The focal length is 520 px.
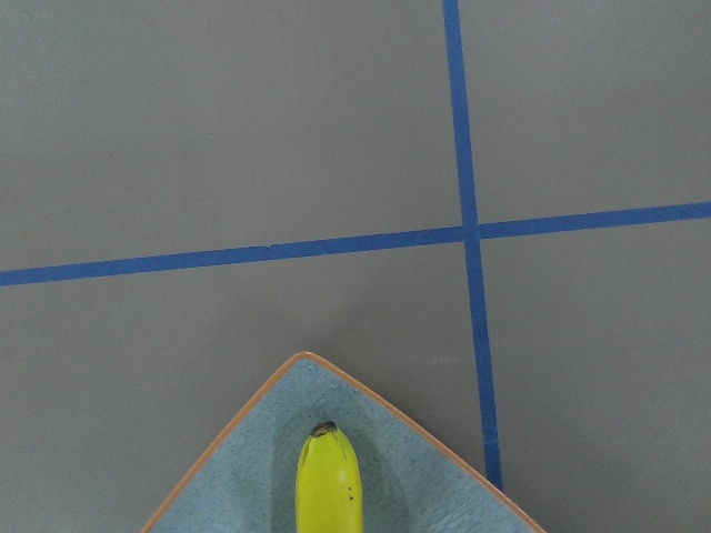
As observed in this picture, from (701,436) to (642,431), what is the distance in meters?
0.04

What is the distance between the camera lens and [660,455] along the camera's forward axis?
340 millimetres

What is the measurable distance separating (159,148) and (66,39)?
0.10 meters

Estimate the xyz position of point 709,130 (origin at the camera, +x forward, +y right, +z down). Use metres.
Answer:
(0.335, 0.231, -0.090)

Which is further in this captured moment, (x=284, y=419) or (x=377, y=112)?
(x=377, y=112)

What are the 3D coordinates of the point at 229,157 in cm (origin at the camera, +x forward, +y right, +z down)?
(34.4, -8.4, -7.4)

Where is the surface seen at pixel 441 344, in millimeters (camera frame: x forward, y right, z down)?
(343, 57, 51)

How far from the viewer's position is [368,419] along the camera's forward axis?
28.9 centimetres

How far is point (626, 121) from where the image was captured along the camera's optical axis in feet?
1.10

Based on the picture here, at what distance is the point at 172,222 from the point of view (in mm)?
346

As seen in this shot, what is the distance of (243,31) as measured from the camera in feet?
1.12

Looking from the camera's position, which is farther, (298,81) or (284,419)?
(298,81)

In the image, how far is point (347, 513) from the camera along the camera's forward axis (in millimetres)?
275

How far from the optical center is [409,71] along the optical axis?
0.34 meters

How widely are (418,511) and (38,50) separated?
38.7 cm

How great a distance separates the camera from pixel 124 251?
0.35 m

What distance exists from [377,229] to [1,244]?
25.5 cm

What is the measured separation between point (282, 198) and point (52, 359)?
0.629 feet

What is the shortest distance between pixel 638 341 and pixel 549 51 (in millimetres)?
199

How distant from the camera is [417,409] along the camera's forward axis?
0.34m
